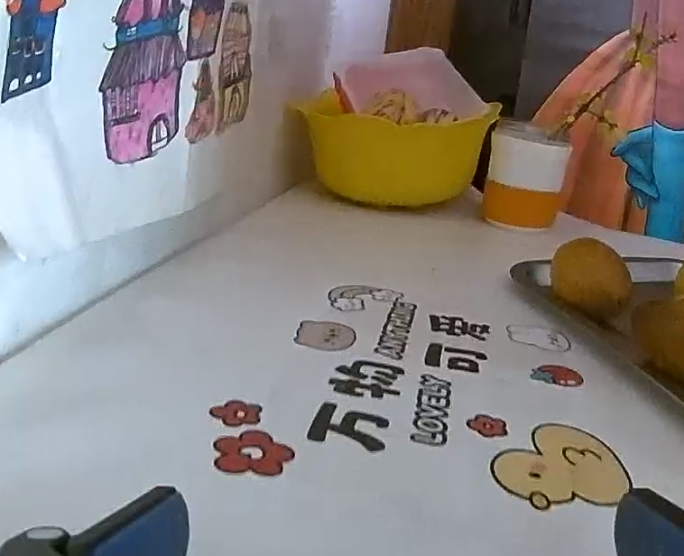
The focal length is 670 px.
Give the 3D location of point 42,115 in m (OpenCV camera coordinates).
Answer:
(-0.144, -0.079, 0.294)

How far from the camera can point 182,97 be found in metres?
0.41

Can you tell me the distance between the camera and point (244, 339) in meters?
0.35

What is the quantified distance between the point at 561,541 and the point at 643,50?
0.90 metres

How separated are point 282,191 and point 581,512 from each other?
0.53 meters

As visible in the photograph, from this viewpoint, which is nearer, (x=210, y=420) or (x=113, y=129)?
(x=210, y=420)

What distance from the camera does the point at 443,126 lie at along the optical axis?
0.61m

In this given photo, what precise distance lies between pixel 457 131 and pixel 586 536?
18.36 inches

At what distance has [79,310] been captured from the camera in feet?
1.19

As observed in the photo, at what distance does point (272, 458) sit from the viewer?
249 mm

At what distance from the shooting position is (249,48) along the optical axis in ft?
1.75

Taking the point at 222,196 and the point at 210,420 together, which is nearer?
the point at 210,420

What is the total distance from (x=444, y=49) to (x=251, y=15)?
32.6 cm

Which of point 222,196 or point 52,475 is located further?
point 222,196

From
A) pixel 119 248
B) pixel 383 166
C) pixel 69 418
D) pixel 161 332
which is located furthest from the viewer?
pixel 383 166

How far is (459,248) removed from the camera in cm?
57.2

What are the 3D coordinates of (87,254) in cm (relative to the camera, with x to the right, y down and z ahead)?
(-14.4, -1.5, 36.2)

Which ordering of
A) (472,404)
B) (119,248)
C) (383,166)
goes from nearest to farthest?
(472,404), (119,248), (383,166)

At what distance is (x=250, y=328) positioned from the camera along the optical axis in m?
0.36

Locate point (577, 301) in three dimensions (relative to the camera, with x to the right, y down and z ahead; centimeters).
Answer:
(15.4, 1.5, 42.2)

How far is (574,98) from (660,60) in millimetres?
152

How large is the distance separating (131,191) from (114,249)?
39 mm

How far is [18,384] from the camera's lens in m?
0.27
